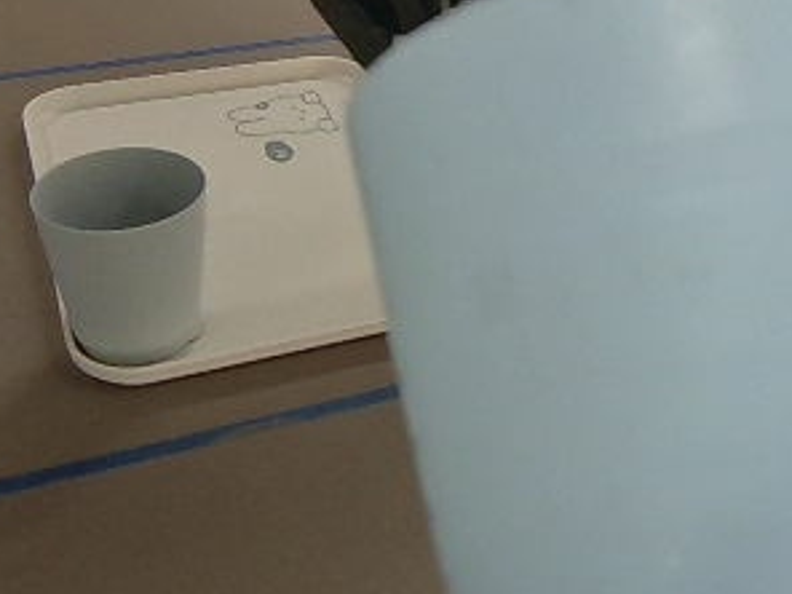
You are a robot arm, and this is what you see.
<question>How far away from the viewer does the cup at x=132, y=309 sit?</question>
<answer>It's 22.3 inches away.</answer>
